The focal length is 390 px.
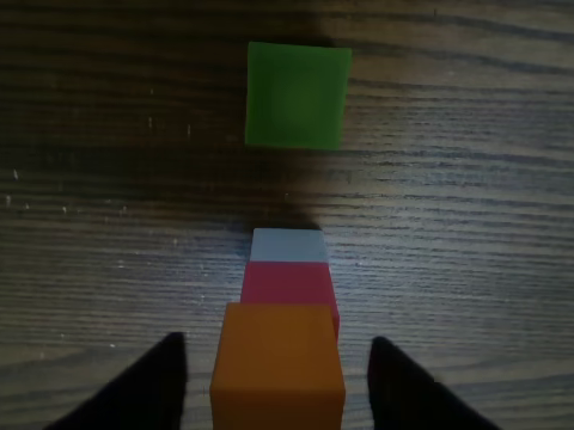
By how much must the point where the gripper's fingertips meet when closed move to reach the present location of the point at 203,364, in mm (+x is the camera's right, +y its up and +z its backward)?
(-33, -30, -73)

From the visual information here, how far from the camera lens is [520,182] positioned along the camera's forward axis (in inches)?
5.48

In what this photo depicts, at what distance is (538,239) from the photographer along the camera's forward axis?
14.8cm

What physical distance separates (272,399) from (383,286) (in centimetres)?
9.2

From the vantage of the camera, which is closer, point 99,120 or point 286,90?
point 286,90

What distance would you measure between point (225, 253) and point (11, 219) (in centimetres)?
8.0

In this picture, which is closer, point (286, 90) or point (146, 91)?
point (286, 90)

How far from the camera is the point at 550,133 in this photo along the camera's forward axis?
133mm

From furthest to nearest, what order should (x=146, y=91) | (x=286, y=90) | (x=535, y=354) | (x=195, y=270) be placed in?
1. (x=535, y=354)
2. (x=195, y=270)
3. (x=146, y=91)
4. (x=286, y=90)

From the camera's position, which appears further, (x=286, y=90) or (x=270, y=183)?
(x=270, y=183)

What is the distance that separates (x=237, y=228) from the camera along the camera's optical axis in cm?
14.3

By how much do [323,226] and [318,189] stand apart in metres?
0.015

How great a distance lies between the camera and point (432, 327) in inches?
6.45

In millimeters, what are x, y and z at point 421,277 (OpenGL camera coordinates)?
(53, -25, -154)

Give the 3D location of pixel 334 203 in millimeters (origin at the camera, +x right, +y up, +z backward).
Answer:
(17, 4, -140)

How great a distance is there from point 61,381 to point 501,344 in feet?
0.641

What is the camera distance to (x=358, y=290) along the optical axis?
155 mm

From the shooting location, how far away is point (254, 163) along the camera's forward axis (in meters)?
0.134

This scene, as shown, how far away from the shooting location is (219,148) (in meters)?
0.131

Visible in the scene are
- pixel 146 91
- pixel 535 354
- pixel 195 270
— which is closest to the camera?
pixel 146 91

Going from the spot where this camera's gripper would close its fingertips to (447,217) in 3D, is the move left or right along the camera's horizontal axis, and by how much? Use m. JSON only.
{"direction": "right", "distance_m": 0.062}

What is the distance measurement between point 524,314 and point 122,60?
18.0cm

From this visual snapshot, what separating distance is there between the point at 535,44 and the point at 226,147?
4.02 inches

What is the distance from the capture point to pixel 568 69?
12.5 centimetres

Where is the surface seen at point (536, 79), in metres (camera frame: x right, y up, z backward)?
(0.079, 0.043, -0.126)

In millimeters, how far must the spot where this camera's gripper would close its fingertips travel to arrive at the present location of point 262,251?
40

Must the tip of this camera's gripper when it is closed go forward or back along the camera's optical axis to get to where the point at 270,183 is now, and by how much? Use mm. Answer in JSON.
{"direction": "forward", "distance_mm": 40}
